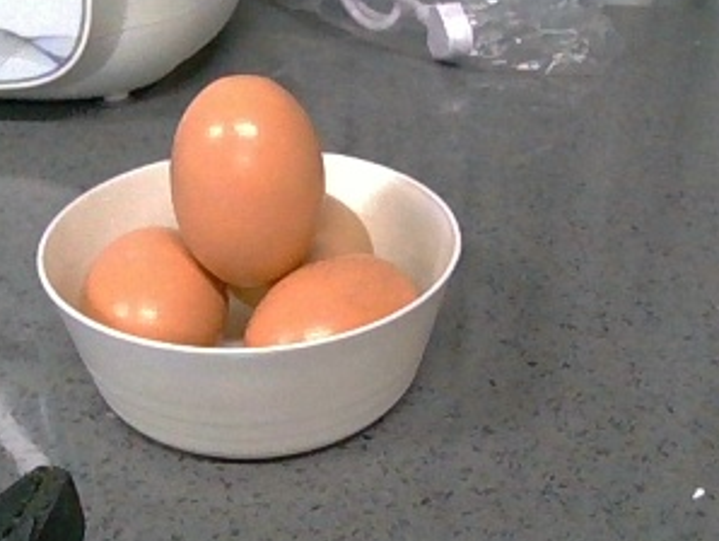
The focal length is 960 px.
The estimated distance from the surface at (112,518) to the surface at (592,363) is 151 millimeters.
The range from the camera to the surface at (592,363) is 300 millimeters.
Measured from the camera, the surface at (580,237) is 373 millimeters away.
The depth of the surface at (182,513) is 244 millimeters.
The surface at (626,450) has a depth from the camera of 264 millimeters.
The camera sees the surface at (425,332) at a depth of 257 millimeters.
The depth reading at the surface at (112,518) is 243 millimeters.
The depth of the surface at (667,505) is 246 millimeters.
